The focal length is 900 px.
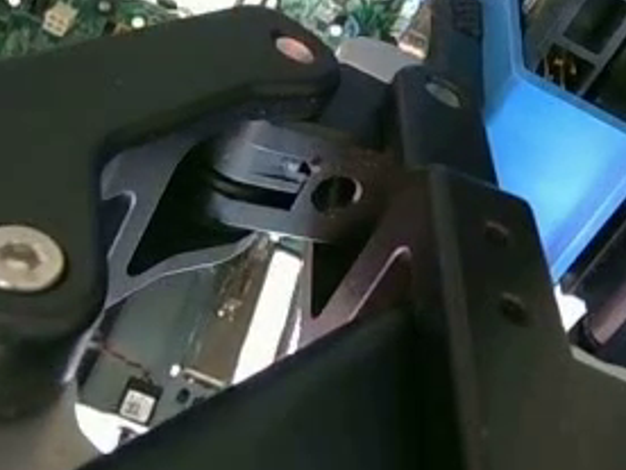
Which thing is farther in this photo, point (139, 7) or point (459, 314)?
point (139, 7)

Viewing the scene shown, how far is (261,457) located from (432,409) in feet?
0.047

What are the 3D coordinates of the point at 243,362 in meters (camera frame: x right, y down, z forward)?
(-0.031, 0.060, 0.448)

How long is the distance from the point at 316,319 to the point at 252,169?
0.063 ft

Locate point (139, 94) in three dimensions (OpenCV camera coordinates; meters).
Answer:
(-0.017, -0.014, 0.092)

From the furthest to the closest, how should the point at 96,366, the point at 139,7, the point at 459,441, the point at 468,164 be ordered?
the point at 139,7
the point at 96,366
the point at 468,164
the point at 459,441

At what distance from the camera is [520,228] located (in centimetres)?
9.1

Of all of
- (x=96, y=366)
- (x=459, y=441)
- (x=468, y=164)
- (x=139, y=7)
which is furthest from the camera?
(x=139, y=7)

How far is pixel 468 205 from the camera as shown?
9.0 cm

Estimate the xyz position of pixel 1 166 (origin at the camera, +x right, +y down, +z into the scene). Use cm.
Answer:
(-2.5, -0.6, 7.8)

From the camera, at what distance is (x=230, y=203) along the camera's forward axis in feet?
0.351

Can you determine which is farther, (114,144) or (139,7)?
(139,7)

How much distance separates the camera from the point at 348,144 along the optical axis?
0.111 metres

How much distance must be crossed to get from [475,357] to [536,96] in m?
0.056

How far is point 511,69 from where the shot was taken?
0.121 metres

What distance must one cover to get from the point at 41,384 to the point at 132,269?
0.105ft

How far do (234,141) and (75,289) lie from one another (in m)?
0.039

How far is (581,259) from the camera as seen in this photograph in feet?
0.427

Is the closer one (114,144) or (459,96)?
(114,144)

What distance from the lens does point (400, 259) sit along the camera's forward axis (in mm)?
91

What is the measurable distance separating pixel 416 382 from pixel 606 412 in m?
0.019

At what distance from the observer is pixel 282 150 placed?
0.109 meters

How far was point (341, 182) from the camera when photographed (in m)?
0.110
